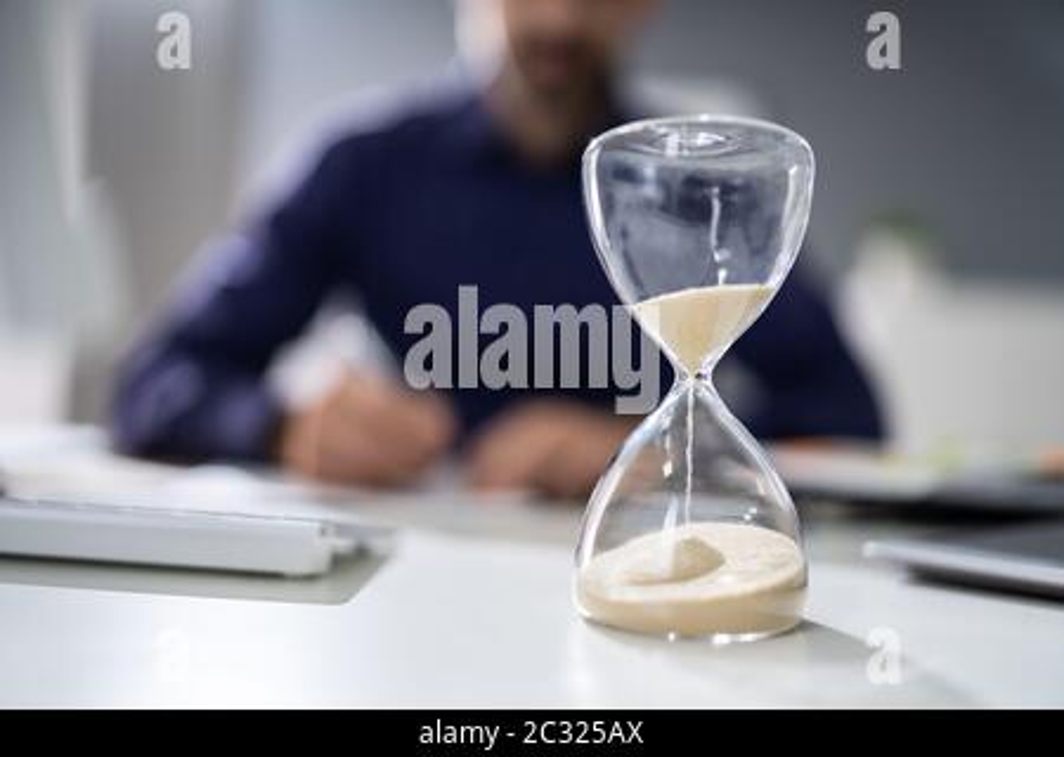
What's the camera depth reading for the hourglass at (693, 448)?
The camera is 22.5in from the hourglass at (693, 448).

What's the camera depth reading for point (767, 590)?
The camera is 21.6in from point (767, 590).

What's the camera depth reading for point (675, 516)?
The camera is 22.1in from point (675, 516).

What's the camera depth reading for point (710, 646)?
The camera is 21.4in from point (710, 646).

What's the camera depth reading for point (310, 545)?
The camera is 25.0in from point (310, 545).

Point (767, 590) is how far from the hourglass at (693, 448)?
The distance is about 1.9in.

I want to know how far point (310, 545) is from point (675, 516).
About 5.4in, straight-line.

